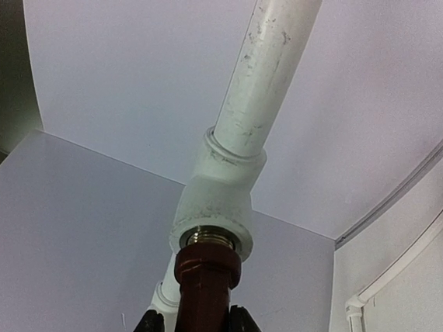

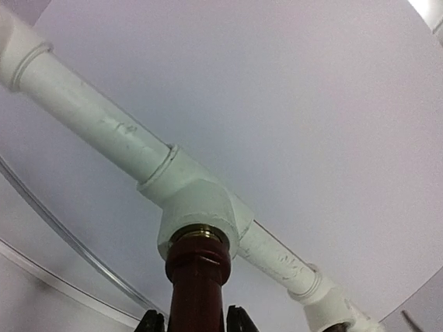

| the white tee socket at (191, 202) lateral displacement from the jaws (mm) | 3 to the left |
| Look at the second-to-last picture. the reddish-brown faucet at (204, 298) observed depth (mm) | 88 |
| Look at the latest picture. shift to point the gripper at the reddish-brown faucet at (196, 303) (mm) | 2 to the left, 15 up |
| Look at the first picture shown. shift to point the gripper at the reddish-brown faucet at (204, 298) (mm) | 1 to the right, 13 up |
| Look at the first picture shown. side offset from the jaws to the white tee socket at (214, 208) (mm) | 6 to the right |
